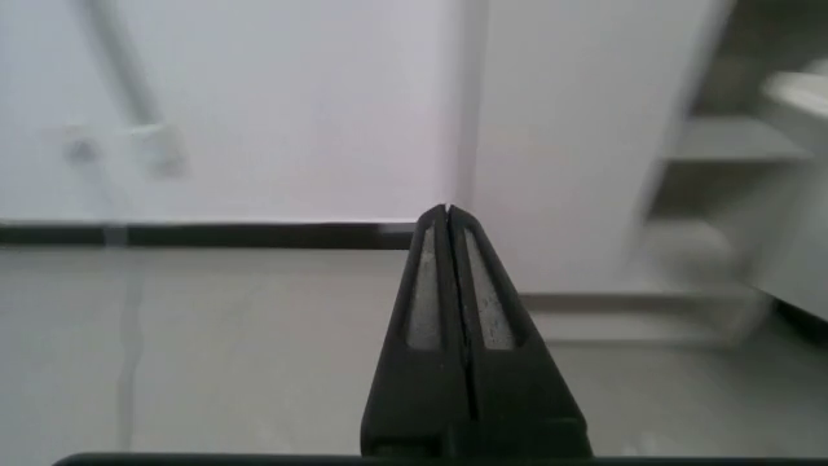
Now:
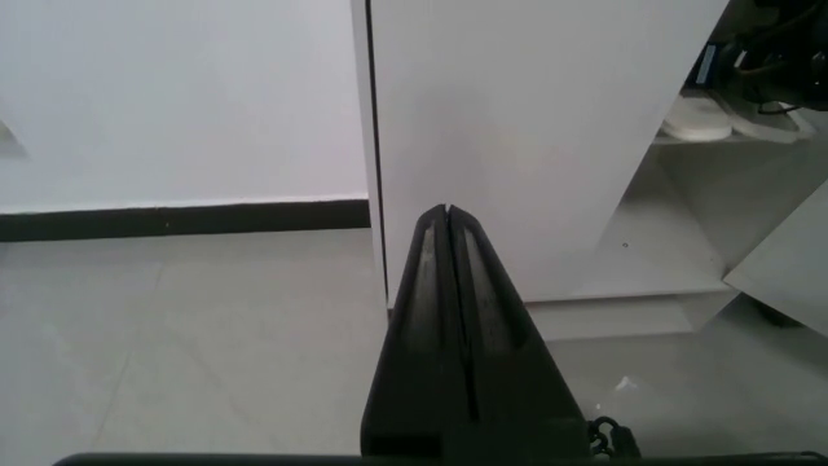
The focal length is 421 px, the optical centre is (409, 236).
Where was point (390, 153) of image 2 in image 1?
[484, 155]
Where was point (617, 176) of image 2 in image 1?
[644, 180]
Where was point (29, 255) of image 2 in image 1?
[167, 259]
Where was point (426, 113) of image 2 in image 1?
[511, 126]
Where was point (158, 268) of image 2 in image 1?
[267, 272]
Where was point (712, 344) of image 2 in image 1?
[745, 357]
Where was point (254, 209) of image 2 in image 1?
[347, 228]
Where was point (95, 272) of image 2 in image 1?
[217, 273]
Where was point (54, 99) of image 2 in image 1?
[222, 135]
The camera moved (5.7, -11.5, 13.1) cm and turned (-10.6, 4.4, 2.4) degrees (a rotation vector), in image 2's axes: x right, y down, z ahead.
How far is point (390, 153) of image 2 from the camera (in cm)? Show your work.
Match in image 1: (484, 155)
Lens distortion: small
Corrected for the turn = (484, 155) rotated by (10.6, -4.4, -2.4) degrees = (449, 69)
Parallax in y = 69 - 153 = -84 px
Pixels from centre = 69 - 236 = -167 px
Depth = (focal length * move down - pixels from centre * move ahead) / parallax = (421 * (-11.5) - (-167) * 13.1) / (-84) = (-4841.5 - (-2187.7)) / (-84) = -2653.8 / (-84) = 31.6 cm
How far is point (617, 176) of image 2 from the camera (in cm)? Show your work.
Match in image 1: (644, 180)
Lens distortion: small
Corrected for the turn = (644, 180) rotated by (10.6, -4.4, -2.4) degrees = (608, 92)
Parallax in y = 92 - 176 = -84 px
Pixels from centre = 92 - 236 = -144 px
Depth = (focal length * move down - pixels from centre * move ahead) / parallax = (421 * (-11.5) - (-144) * 13.1) / (-84) = (-4841.5 - (-1886.4)) / (-84) = -2955.1 / (-84) = 35.2 cm
